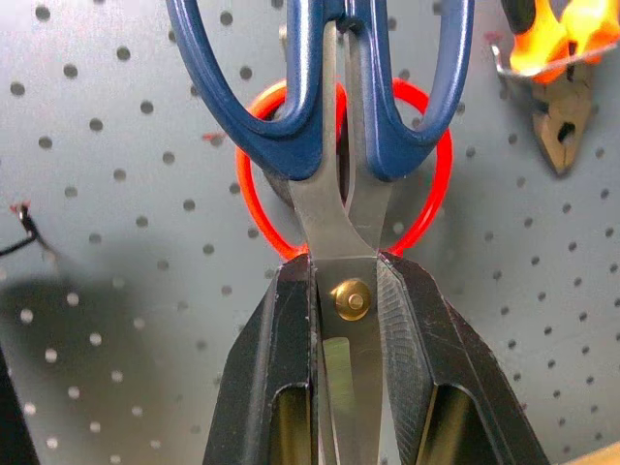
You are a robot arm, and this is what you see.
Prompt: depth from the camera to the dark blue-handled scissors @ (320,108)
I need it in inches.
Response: 3.4

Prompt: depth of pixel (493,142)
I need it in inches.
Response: 8.6

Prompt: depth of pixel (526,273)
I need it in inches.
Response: 9.7

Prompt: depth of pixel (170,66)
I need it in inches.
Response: 7.6

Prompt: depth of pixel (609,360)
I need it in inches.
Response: 11.0

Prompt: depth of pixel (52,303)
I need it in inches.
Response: 8.5

